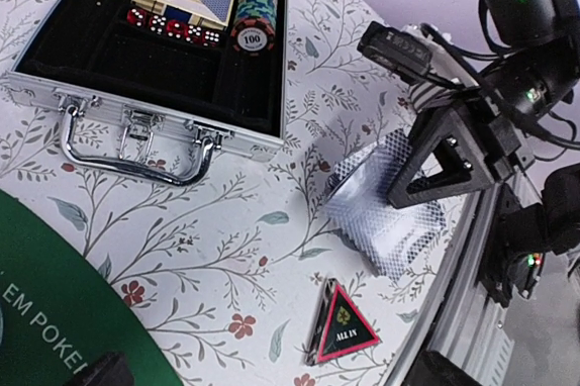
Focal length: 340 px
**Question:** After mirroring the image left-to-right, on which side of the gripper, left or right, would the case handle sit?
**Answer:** right

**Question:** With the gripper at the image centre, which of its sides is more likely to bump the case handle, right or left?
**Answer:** left

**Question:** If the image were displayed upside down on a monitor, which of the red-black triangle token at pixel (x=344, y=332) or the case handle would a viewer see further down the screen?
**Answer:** the case handle

